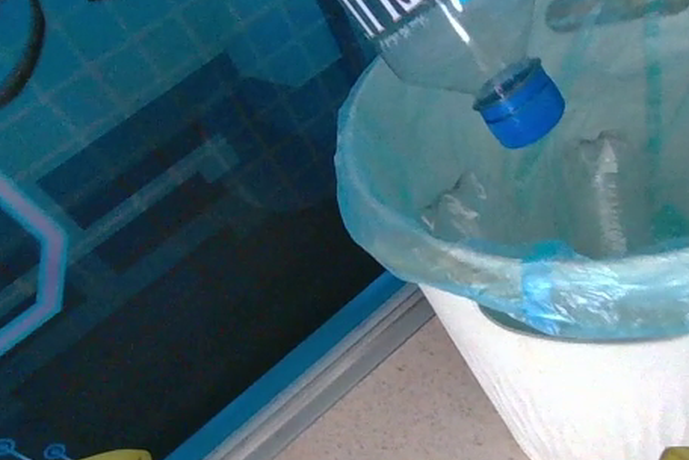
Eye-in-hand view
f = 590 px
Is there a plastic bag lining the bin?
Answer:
Yes, a thin plastic bag lines the bin.
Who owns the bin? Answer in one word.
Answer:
Unknown
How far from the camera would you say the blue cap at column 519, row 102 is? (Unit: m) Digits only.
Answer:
0.224
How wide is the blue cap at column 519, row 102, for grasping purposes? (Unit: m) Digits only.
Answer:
0.030
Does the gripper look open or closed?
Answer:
The gripper looks open, with its yellowish tips far apart at the bottom corners.
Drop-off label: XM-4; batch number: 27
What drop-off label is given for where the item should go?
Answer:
The drop-off label is XM-4.
